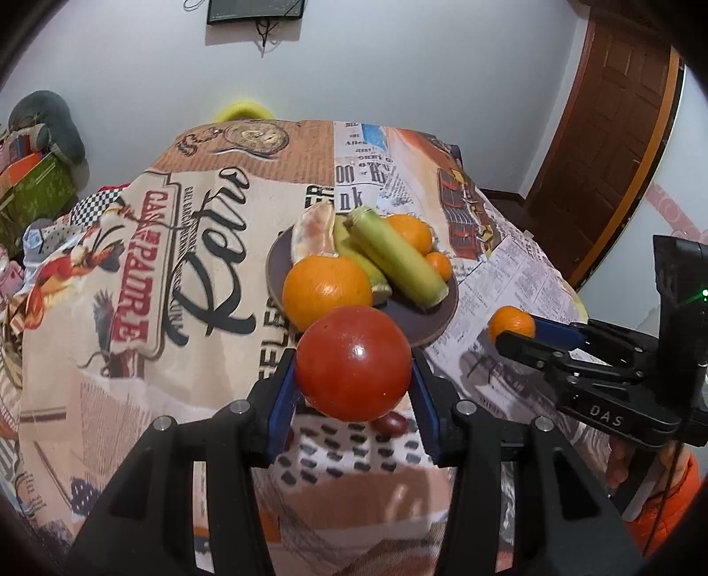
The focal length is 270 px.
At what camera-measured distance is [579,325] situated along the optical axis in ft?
0.505

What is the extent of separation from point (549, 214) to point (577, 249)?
36.6 centimetres

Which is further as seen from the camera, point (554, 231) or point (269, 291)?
point (554, 231)

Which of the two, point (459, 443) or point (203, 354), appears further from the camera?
point (203, 354)

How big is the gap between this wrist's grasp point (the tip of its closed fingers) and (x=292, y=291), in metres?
0.074

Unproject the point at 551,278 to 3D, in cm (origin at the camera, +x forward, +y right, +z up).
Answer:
(33.9, 30.2, 1.0)

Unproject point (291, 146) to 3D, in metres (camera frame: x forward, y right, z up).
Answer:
(0.450, -0.117, 0.257)

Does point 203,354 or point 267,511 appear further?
point 203,354

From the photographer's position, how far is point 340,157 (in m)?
0.462

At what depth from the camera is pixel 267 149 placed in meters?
0.425

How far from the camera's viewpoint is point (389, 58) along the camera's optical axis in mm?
954

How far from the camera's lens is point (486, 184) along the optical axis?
1.773 metres

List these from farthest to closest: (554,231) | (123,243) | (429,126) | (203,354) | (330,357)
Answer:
(554,231) → (429,126) → (123,243) → (203,354) → (330,357)

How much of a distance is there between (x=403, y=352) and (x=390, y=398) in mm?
19

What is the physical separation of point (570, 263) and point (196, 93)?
97.90 inches

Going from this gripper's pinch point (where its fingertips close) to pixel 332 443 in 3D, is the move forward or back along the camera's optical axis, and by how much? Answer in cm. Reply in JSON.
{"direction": "forward", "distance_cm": 3.5}

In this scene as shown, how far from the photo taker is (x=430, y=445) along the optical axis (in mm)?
72

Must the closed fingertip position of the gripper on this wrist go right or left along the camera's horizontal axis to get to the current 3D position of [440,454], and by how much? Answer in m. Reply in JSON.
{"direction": "right", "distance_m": 0.025}

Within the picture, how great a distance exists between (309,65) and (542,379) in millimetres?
1323

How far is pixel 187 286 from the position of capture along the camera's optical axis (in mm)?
225

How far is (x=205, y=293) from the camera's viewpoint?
22.7 centimetres

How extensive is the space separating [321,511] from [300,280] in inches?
6.23

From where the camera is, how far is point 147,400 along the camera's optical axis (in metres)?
0.138

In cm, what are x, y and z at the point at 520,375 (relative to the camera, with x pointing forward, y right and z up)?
(22.6, 16.6, -9.1)

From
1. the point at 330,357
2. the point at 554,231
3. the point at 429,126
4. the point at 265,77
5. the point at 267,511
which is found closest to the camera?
the point at 330,357

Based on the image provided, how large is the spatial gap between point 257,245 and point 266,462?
25.7cm

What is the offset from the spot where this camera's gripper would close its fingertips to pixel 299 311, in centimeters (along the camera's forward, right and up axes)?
(5.0, -3.7, 1.7)
